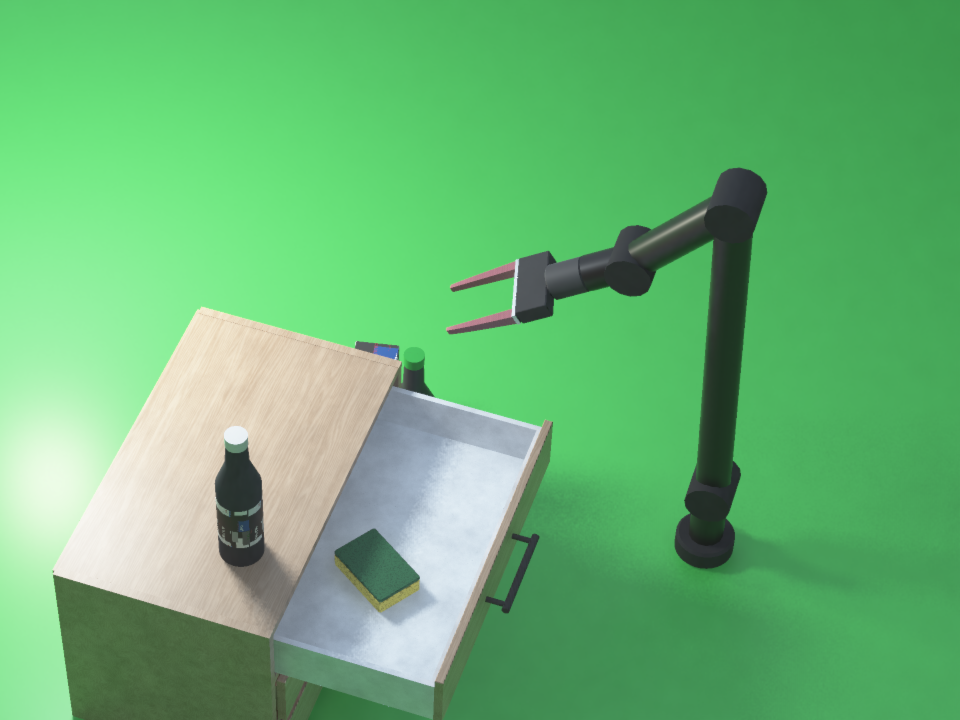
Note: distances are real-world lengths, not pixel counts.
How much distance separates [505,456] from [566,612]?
0.265 metres

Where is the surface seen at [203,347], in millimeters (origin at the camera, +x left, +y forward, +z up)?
(387, 3760, 17)

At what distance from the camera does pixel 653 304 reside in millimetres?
4289

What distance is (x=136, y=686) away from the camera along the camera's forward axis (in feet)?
11.876

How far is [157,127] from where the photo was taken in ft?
14.835

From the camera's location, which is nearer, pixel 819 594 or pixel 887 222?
pixel 819 594

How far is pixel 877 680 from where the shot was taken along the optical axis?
3817 mm

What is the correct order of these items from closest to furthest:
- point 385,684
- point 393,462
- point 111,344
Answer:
1. point 385,684
2. point 393,462
3. point 111,344

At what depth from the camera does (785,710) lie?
3777 millimetres

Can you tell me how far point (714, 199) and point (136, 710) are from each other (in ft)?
3.458

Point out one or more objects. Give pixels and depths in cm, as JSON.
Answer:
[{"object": "bottle", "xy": [239, 503], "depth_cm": 340.9}]

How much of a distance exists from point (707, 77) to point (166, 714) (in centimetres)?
161.9

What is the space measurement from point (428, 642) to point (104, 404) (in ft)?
2.649

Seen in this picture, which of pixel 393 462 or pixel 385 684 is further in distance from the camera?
pixel 393 462

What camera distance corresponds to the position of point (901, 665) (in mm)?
3836

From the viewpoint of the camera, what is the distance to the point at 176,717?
11.955 feet

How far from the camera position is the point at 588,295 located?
14.099 ft

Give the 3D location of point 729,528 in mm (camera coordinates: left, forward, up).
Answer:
(-366, 3946, -247)
